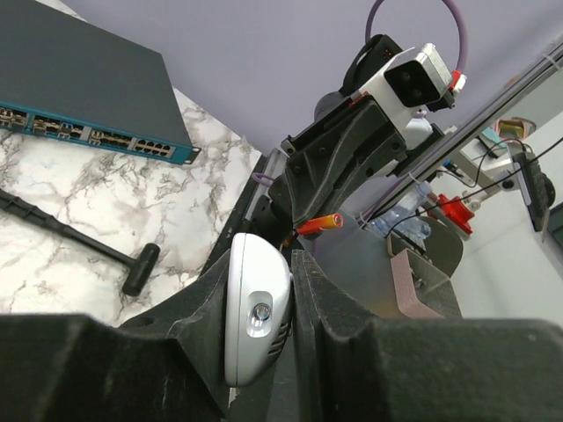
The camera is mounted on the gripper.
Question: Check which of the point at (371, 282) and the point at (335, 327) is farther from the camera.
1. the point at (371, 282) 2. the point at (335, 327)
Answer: 1.

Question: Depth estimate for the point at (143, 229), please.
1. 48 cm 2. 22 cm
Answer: 1.

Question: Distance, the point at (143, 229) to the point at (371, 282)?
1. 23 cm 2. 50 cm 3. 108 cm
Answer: 2.

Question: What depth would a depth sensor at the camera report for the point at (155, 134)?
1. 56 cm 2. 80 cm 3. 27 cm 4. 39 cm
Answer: 1.

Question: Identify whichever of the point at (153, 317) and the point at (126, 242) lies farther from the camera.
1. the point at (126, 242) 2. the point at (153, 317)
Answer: 1.

